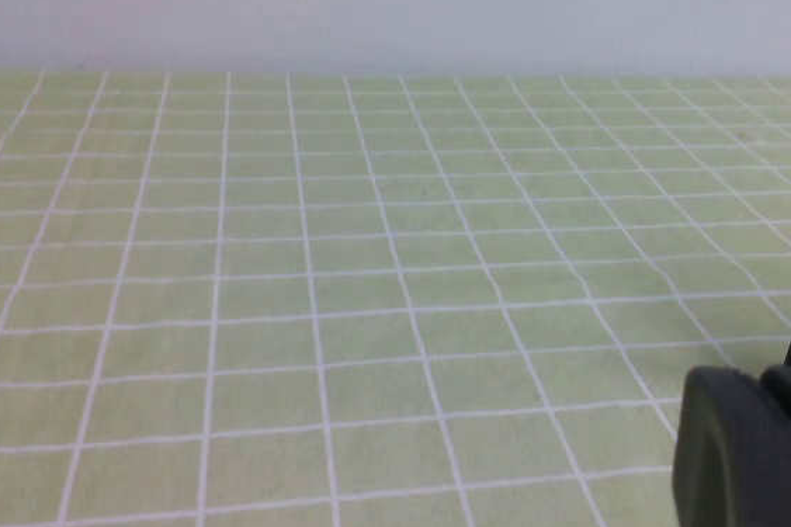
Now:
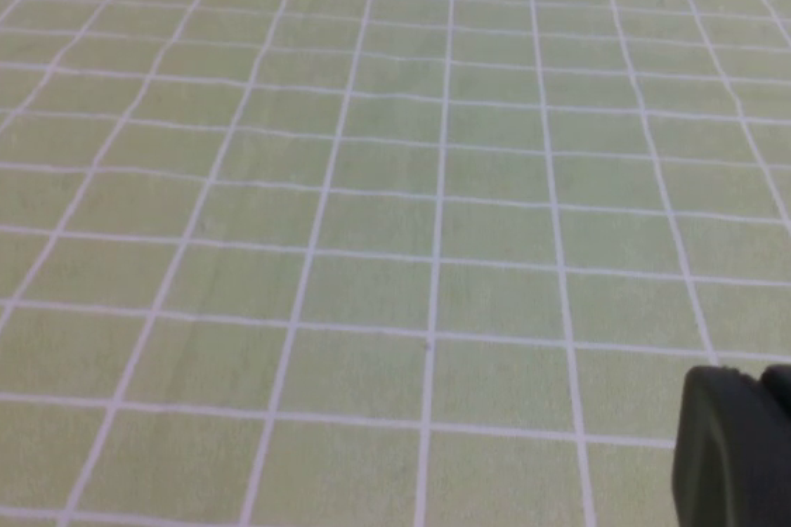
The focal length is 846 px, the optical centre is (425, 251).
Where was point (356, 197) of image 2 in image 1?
[113, 449]
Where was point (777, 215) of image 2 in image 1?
[540, 403]
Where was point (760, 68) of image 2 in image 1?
[516, 250]
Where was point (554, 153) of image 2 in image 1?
[325, 366]
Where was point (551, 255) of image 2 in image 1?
[324, 483]
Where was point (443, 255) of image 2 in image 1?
[209, 504]
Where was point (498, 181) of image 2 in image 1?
[268, 407]
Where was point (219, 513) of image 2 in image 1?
out of view
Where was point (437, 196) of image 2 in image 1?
[204, 433]
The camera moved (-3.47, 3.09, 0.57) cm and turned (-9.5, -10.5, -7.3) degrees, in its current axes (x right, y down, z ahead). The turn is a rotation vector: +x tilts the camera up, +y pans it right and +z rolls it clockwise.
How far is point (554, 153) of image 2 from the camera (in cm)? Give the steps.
Match in image 1: (325, 366)
Lens distortion: small
Without the rotation = (325, 366) rotated by (9.5, 10.5, 7.3) degrees = (476, 221)
Parallax in x = 476 − 554 = -78 px
Pixels from centre = 476 − 425 = 51 px
Depth = (focal length × move right − pixels from centre × move ahead) ÷ parallax = (846 × (-3.47) − 51 × 0.57) ÷ (-78) = (-2935.62 − 29.07) ÷ (-78) = -2964.69 ÷ (-78) = 38.0 cm
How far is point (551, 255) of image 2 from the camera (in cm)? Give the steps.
Match in image 1: (324, 483)
Lens distortion: small
Without the rotation = (324, 483) rotated by (9.5, 10.5, 7.3) degrees = (461, 332)
Parallax in x = 461 − 551 = -90 px
Pixels from centre = 461 − 425 = 36 px
Depth = (focal length × move right − pixels from centre × move ahead) ÷ parallax = (846 × (-3.47) − 36 × 0.57) ÷ (-90) = (-2935.62 − 20.52) ÷ (-90) = -2956.14 ÷ (-90) = 32.8 cm
